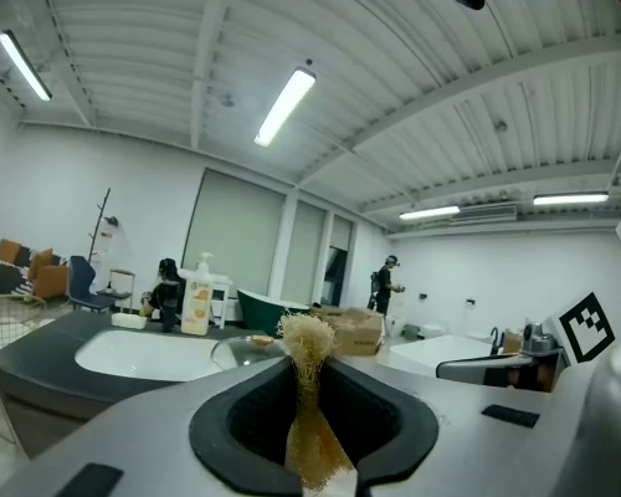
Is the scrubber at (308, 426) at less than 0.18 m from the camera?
yes

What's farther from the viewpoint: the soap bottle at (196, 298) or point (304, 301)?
point (304, 301)

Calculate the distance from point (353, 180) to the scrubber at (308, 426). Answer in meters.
3.78 m

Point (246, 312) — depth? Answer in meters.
2.66 m

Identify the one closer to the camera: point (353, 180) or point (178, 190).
point (178, 190)

